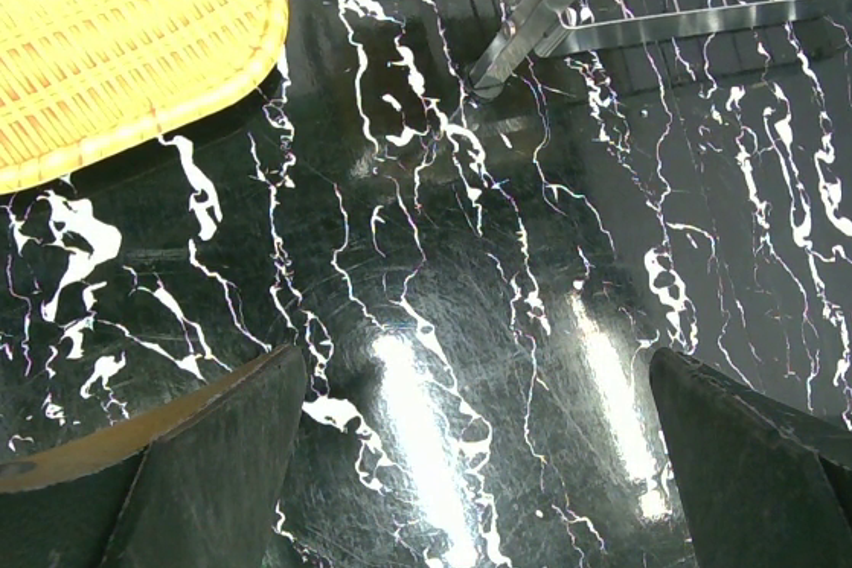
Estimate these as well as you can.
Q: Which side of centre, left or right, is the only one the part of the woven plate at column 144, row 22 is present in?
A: Left.
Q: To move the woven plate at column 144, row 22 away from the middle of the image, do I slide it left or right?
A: Left.
